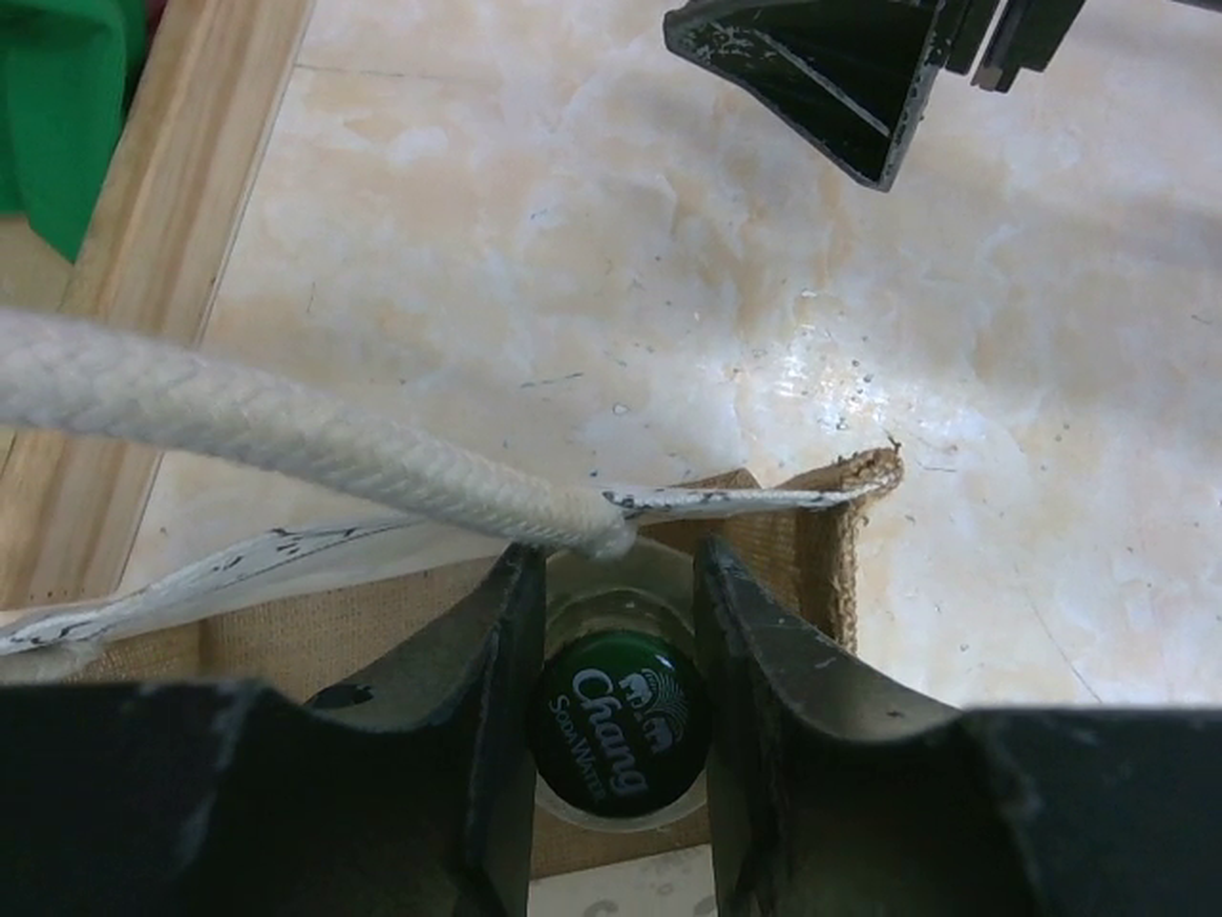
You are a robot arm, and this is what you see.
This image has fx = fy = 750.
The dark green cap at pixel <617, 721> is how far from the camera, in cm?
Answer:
I'd estimate 10.6 cm.
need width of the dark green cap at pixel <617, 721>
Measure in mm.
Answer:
Roughly 26 mm.
